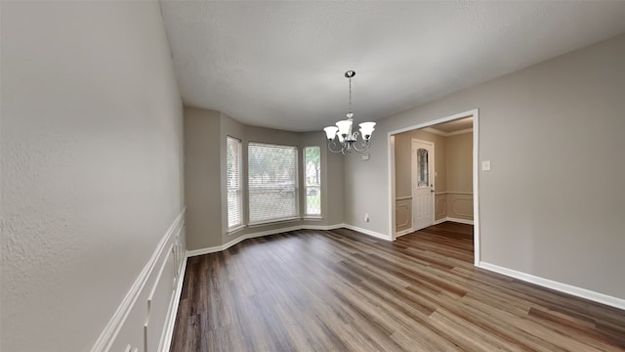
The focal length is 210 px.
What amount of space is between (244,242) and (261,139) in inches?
82.9

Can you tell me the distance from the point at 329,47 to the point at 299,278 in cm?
251

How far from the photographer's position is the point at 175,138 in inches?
88.9

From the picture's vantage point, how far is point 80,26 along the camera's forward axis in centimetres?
55

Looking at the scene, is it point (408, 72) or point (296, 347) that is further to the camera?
point (408, 72)

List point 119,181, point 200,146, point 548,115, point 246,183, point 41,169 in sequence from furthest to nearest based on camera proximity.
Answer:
point 246,183 → point 200,146 → point 548,115 → point 119,181 → point 41,169

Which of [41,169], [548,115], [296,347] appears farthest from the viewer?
[548,115]

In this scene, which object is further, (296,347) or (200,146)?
(200,146)

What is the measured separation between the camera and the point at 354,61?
81.7 inches

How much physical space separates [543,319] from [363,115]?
128 inches

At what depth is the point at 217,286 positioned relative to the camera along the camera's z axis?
2.37 m

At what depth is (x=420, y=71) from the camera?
2.32 m

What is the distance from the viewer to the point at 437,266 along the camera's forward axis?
279 cm

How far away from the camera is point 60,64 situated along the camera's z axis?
0.47 metres

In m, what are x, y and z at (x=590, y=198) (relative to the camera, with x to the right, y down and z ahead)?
(2.65, 0.21, 1.99)

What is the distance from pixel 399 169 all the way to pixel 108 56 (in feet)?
14.6

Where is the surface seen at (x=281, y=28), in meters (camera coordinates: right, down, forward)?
(-0.24, -1.15, 1.64)

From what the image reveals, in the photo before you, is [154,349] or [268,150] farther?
[268,150]

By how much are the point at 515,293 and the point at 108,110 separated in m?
3.40

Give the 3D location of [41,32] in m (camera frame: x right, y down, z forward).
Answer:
(-0.54, -0.29, 0.42)

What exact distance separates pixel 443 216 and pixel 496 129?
3.70 metres

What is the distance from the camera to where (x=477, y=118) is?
8.94ft

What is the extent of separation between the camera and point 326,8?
1.46 m
